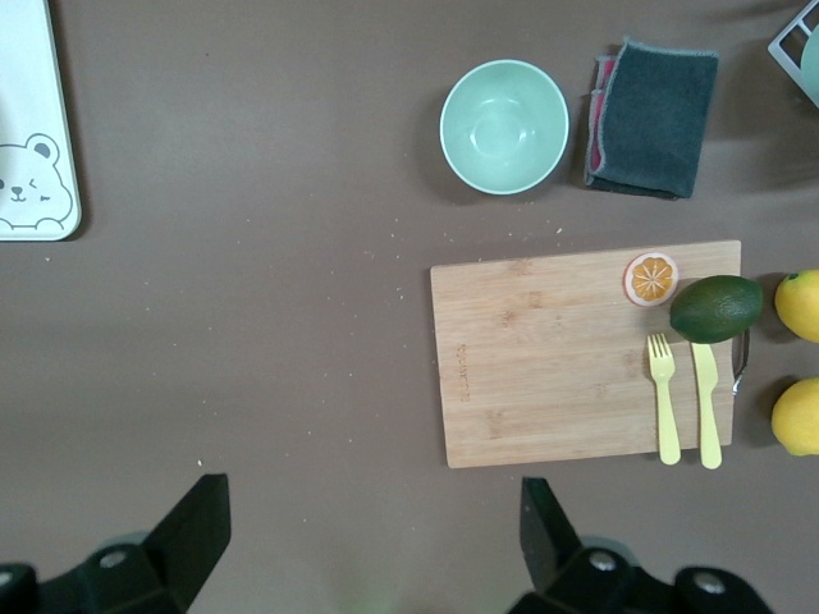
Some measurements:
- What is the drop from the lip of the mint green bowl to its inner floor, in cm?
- about 4 cm
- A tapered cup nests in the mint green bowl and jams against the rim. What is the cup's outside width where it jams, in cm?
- about 11 cm
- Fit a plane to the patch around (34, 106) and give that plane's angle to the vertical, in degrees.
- about 89°
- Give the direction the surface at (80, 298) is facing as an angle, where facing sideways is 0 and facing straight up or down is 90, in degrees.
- about 90°
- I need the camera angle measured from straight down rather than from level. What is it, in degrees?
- about 12°
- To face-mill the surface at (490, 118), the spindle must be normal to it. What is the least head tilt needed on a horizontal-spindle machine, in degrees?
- about 78°
